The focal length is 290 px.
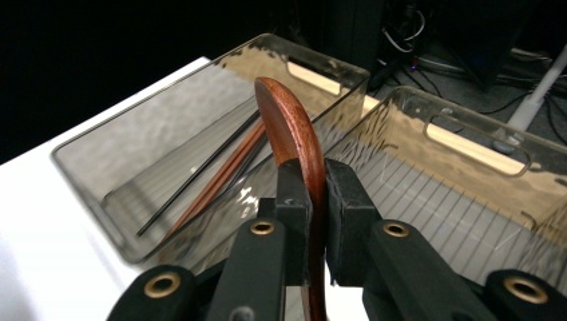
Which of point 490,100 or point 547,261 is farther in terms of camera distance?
point 490,100

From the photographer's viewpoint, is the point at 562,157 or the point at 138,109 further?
the point at 138,109

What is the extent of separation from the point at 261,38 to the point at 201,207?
0.215 metres

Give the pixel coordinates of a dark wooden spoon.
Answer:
(290, 130)

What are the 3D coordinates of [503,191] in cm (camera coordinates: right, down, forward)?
(19.2, 2.7, 25.2)

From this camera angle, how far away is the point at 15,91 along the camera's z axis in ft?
1.709

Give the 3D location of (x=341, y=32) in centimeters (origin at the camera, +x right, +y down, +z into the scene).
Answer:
(26.2, -57.2, 129.8)

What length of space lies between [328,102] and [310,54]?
5.8cm

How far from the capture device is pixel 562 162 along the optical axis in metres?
0.211

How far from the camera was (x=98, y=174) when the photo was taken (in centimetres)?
29.0

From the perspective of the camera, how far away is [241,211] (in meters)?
0.231

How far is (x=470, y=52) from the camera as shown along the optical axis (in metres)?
1.330

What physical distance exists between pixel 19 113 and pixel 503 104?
1.700m

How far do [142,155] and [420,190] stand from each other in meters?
0.291

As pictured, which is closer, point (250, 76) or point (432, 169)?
point (432, 169)

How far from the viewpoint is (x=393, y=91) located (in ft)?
0.869

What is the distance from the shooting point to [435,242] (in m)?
0.244

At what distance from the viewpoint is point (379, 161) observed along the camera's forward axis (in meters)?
0.307
